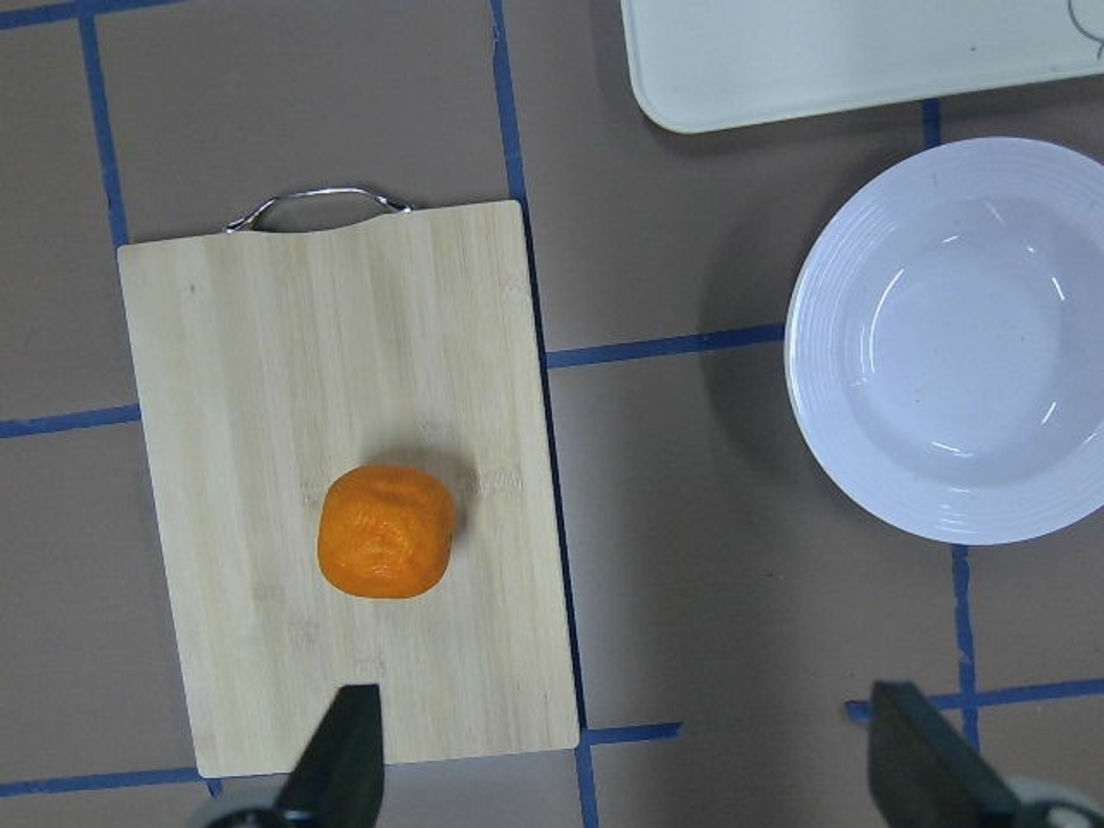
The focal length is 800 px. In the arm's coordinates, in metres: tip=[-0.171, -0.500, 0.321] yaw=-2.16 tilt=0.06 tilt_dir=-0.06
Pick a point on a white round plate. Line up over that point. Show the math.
White round plate: pixel (944, 326)
Spot straight below the gripper: (598, 479)
Gap right in the picture ≈ 0.203 m
Gap up in the picture ≈ 0.086 m
Picture right, in the arm's axes = (cos(yaw), sin(yaw)) = (cos(-2.16), sin(-2.16)) = (-0.556, -0.831)
Picture up, in the arm's axes = (-sin(yaw), cos(yaw)) = (0.831, -0.556)
Move = gap right · picture right + gap up · picture up = 0.203 · (-0.556, -0.831) + 0.086 · (0.831, -0.556) = (-0.041, -0.217) m
New position = tip + move = (-0.171, -0.500) + (-0.041, -0.217) = (-0.212, -0.717) m
Length of the move = √((-0.041)² + (-0.217)²) = 0.221 m
Already lined up (within 0.02 m)? 0.221 ≥ 0.02, so no
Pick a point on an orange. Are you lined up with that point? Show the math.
Orange: pixel (388, 516)
Spot straight below the gripper: (598, 479)
Gap right in the picture ≈ -0.110 m
Gap up in the picture ≈ -0.007 m
Picture right, in the arm's axes = (cos(yaw), sin(yaw)) = (cos(-2.16), sin(-2.16)) = (-0.556, -0.831)
Picture up, in the arm's axes = (-sin(yaw), cos(yaw)) = (0.831, -0.556)
Move = gap right · picture right + gap up · picture up = -0.110 · (-0.556, -0.831) + (-0.007) · (0.831, -0.556) = (0.055, 0.095) m
New position = tip + move = (-0.171, -0.500) + (0.055, 0.095) = (-0.116, -0.405) m
Length of the move = √(0.055² + 0.095²) = 0.110 m
Lined up (within 0.02 m)? 0.110 ≥ 0.02, so no
